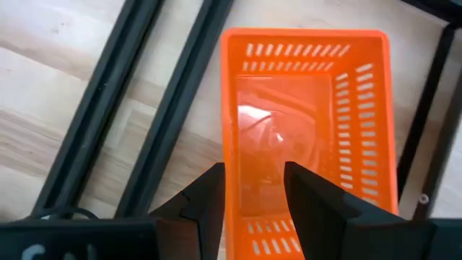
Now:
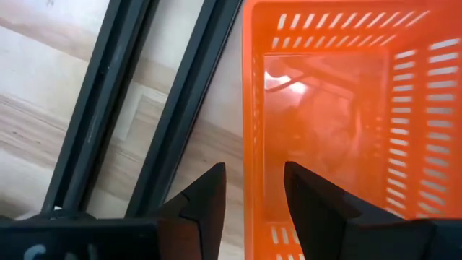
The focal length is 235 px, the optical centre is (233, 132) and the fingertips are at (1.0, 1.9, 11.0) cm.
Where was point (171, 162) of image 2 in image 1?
[159, 167]
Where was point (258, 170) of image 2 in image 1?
[235, 172]
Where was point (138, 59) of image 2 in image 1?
[131, 78]
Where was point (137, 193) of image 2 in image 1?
[125, 198]
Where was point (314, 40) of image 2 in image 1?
[274, 65]
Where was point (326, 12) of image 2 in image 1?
[282, 43]
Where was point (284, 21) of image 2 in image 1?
[251, 49]
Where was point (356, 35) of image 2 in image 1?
[304, 61]
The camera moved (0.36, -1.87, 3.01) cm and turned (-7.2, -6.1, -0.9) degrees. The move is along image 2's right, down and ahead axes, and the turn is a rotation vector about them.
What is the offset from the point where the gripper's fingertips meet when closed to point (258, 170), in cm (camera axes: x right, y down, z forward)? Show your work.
Same point in image 1: (235, 172)
Lens distortion: small
Without the rotation = (235, 172) rotated by (7.2, 6.1, 0.9) degrees = (260, 142)
Parallax in y = 142 − 170 = -28 px
Pixels from centre = 142 − 132 = 10 px
Depth = (focal length × move down − pixels from centre × move ahead) / parallax = (235 × (-1.87) − 10 × 3.01) / (-28) = (-439.45 − 30.1) / (-28) = -469.55 / (-28) = 16.8 cm
Right of the camera = (x − centre x) × depth / focal length = (258 − 233) × 16.8 / 235 = 1.8 cm
Down from the camera = (y − centre y) × depth / focal length = (170 − 132) × 16.8 / 235 = 2.7 cm
Offset = (right, down, depth) − fingertips = (1.8, 2.7, 16.8) − (1.0, 1.9, 11.0) = (0.8, 0.8, 5.8) cm
Between the fingers? no
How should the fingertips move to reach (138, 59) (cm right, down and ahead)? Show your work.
Same point in image 1: (131, 78)
Lens distortion: small
Without the rotation = (131, 78) rotated by (7.2, 6.1, 0.9) degrees = (157, 47)
Parallax in x = 157 − 138 = 19 px
Pixels from centre = 157 − 233 = -76 px
Depth = (focal length × move right − pixels from centre × move ahead) / parallax = (235 × 0.36 − (-76) × 3.01) / 19 = (84.6 − (-228.76)) / 19 = 313.36 / 19 = 16.5 cm
Right of the camera = (x − centre x) × depth / focal length = (138 − 233) × 16.5 / 235 = -6.7 cm
Down from the camera = (y − centre y) × depth / focal length = (59 − 132) × 16.5 / 235 = -5.1 cm
Offset = (right, down, depth) − fingertips = (-6.7, -5.1, 16.5) − (1.0, 1.9, 11.0) = (-7.7, -7.0, 5.5) cm
Between the fingers? no
